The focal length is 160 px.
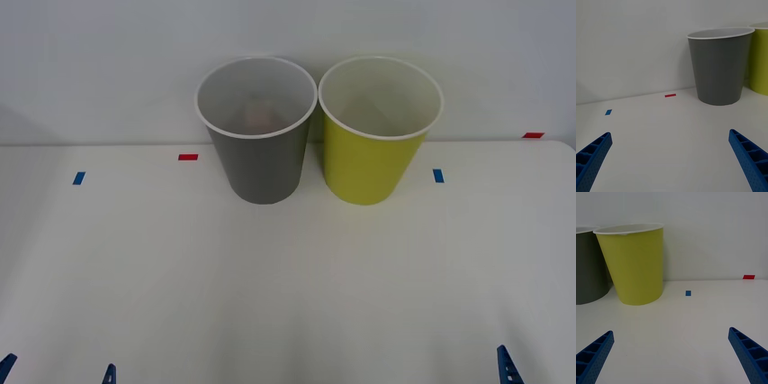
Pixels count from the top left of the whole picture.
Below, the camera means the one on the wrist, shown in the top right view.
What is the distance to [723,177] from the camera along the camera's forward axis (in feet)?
1.02

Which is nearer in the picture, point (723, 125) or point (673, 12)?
point (723, 125)

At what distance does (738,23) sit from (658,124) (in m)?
0.47

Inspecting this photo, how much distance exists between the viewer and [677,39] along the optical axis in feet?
1.94

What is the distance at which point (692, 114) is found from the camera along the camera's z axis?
50.9 cm

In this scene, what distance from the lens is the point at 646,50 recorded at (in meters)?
0.60

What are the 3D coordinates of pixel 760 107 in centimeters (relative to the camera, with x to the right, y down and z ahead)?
(27.9, 3.5, 49.9)

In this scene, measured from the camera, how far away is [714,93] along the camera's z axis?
0.52 meters

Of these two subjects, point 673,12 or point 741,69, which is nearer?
point 741,69

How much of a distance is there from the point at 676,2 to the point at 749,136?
483 mm

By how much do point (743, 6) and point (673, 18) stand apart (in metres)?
0.26

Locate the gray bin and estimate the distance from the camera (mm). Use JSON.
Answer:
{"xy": [718, 69], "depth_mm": 466}

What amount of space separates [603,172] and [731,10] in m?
0.64

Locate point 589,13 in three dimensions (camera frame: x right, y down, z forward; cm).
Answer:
(-28.5, -28.4, 52.9)

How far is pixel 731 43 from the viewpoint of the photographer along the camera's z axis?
0.42 m

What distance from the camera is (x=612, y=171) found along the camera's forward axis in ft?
1.16

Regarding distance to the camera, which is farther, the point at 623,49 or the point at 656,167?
the point at 623,49

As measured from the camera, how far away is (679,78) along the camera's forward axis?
662 mm
